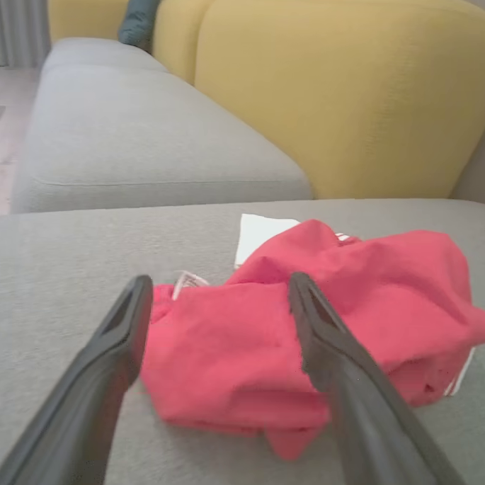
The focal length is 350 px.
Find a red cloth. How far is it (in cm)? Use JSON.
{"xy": [226, 381], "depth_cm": 16.5}
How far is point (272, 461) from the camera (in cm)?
19.2
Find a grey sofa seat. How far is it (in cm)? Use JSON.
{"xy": [135, 144], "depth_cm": 64.2}
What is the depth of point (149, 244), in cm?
34.6
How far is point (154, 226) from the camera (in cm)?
38.6
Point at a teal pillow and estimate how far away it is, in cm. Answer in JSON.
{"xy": [135, 32], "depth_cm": 205.0}
